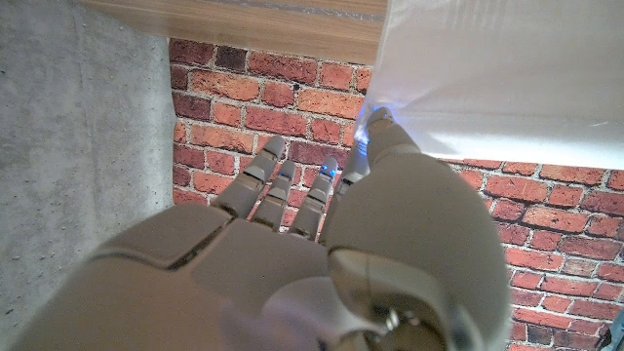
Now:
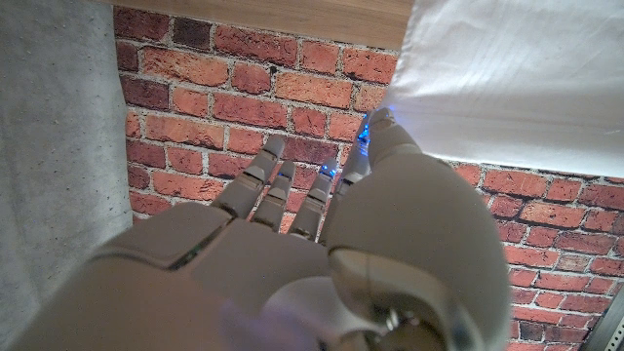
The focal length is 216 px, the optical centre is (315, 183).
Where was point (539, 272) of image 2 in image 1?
[545, 275]
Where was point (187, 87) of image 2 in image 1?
[225, 101]
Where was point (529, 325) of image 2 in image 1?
[537, 328]
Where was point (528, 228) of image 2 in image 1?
[532, 232]
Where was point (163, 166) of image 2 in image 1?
[202, 167]
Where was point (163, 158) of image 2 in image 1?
[202, 160]
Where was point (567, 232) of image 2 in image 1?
[571, 237]
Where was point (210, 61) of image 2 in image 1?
[244, 81]
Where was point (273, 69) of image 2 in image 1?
[296, 87]
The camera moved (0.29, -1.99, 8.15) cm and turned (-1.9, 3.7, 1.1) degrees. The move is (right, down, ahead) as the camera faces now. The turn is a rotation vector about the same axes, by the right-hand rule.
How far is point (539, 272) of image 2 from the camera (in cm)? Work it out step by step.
Match in image 1: (545, 275)
Lens distortion: small, but non-square pixels can throw off triangulation
Depth by eye ≈ 68.0 cm
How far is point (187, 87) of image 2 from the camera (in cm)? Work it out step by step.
Match in image 1: (225, 101)
Lens distortion: small, but non-square pixels can throw off triangulation
Depth by eye ≈ 52.5 cm
